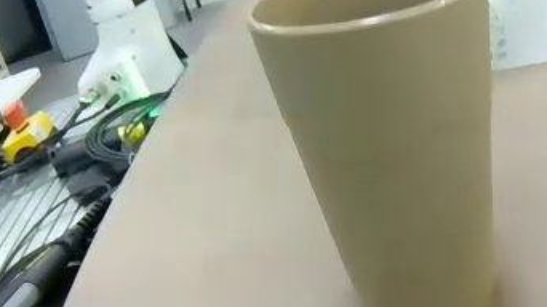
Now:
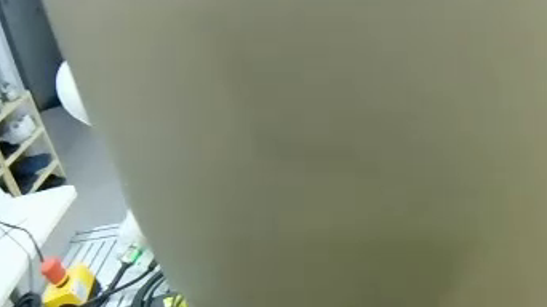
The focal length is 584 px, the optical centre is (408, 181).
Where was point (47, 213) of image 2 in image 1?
[12, 89]
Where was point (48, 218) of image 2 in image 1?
[13, 92]
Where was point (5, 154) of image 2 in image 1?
out of view
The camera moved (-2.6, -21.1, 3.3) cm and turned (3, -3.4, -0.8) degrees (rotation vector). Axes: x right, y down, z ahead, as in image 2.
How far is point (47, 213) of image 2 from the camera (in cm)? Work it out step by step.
In image 1: (12, 89)
Lens distortion: too large to triangulate
Estimated depth: about 102.9 cm
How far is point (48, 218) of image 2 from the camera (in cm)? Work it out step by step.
In image 1: (13, 92)
Lens distortion: too large to triangulate
Estimated depth: about 101.3 cm
